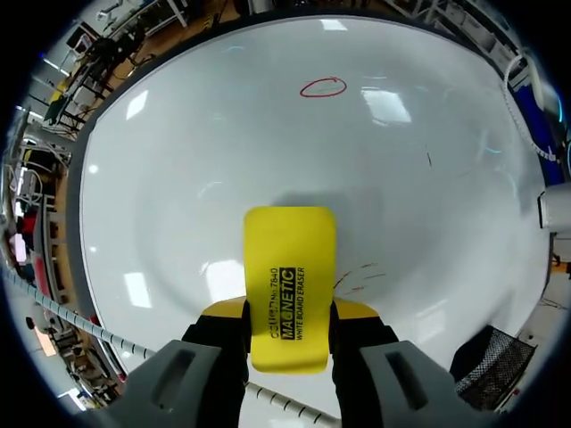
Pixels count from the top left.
**Say which is nearer to the lens: the eraser located at (290, 268) or the spot at pixel (158, 197).**
The eraser located at (290, 268).

**need distance the eraser located at (290, 268) to the spot at pixel (158, 197)
(Unit: cm) A rough figure will do. Don't use digits.**
Thirteen centimetres.

**How far off is the spot at pixel (153, 221) from whoever took this picture, in cm? A rough figure will do. Don't use digits.**
Thirteen centimetres.

